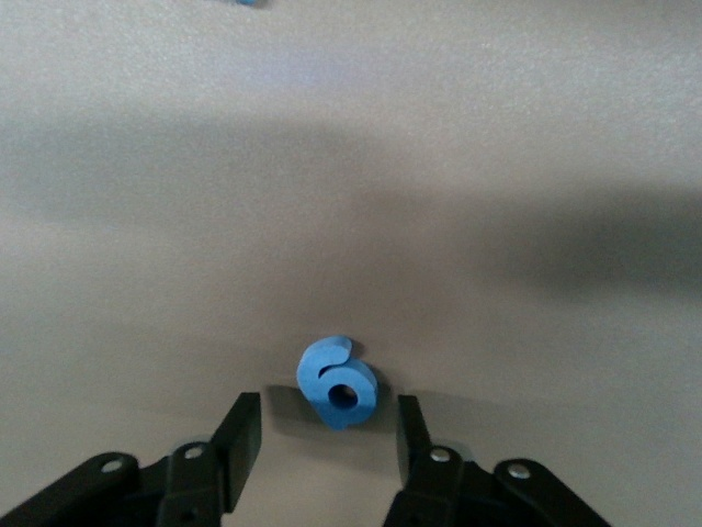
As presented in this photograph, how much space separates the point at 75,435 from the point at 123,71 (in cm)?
14.4

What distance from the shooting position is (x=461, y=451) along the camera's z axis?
16.4cm

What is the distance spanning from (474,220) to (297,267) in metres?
0.060

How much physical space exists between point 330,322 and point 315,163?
0.180 ft

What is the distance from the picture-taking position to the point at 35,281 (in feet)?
0.503

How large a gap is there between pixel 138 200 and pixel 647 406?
193 millimetres

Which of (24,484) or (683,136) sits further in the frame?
(24,484)

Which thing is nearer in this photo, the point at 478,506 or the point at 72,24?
the point at 478,506

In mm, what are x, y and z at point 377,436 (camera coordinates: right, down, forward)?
(9, 65, 165)

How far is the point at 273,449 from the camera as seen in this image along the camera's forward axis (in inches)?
6.69

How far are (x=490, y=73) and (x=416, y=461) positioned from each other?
111 mm

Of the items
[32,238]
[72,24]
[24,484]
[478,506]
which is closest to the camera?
[478,506]

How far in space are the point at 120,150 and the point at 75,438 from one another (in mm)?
122

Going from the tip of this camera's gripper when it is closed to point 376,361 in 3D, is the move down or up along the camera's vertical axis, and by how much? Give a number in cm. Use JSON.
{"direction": "up", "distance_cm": 2.8}

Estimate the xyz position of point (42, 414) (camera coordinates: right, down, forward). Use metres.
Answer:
(-0.128, 0.060, 0.172)

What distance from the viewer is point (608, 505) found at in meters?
0.168

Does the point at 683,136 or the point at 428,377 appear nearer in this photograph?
the point at 683,136

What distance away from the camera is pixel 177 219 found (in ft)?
0.467

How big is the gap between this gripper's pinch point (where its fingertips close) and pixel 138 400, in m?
0.076

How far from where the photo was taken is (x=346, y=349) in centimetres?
14.6

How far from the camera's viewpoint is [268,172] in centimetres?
13.6

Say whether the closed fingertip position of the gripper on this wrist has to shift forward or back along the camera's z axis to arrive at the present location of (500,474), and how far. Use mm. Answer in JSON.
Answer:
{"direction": "back", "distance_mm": 58}

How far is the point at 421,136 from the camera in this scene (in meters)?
0.129

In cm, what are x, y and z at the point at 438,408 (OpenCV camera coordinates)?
(3.1, 5.3, 15.9)

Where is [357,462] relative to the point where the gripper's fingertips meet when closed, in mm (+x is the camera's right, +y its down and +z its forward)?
(11, 15, 5)

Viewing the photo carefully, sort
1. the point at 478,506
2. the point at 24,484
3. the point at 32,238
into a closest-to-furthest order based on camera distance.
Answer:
the point at 478,506
the point at 32,238
the point at 24,484

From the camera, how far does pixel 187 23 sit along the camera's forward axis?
4.85 inches
